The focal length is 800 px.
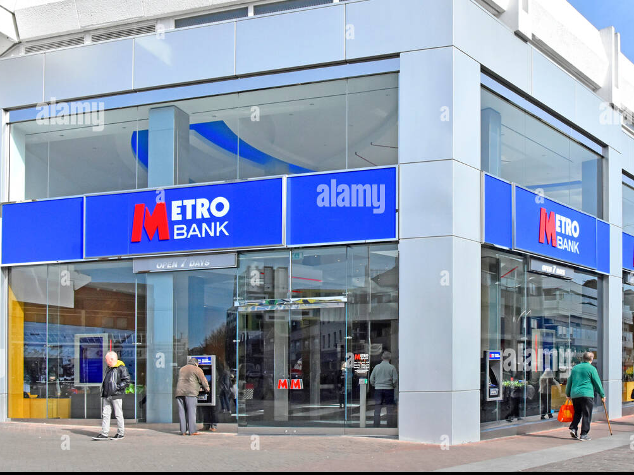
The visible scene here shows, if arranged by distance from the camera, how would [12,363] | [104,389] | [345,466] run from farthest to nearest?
[12,363], [104,389], [345,466]

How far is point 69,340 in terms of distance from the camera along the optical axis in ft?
59.0

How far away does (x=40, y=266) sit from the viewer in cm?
1846

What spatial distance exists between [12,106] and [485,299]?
453 inches

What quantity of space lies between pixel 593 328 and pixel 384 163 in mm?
8530

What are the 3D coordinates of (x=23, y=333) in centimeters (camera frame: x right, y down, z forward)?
(-664, 217, 1856)

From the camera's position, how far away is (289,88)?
16.2 metres

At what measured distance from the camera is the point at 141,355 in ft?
55.4

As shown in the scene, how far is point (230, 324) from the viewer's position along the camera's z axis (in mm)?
16018

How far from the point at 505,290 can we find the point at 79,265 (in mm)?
9262

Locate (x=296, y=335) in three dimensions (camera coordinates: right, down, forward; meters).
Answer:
(-0.40, 1.88, 15.43)

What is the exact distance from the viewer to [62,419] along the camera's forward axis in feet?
58.6

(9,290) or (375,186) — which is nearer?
(375,186)

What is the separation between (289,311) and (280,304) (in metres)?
0.22

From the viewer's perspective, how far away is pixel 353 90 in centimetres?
1566

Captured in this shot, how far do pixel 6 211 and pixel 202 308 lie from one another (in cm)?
558

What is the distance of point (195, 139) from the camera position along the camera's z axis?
17.1m

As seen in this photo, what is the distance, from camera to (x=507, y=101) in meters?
16.8

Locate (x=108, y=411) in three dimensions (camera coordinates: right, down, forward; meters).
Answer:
(-3.79, 3.17, 14.87)

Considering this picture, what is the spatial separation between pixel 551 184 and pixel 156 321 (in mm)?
9345

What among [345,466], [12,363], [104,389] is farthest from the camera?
[12,363]

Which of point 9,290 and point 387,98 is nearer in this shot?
point 387,98

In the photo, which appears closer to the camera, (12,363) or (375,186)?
(375,186)
